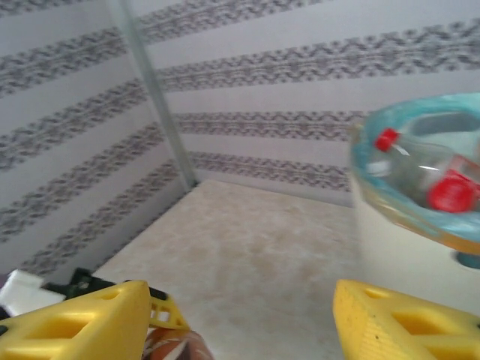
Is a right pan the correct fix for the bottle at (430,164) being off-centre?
yes
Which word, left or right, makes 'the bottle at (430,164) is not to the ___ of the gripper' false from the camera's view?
right
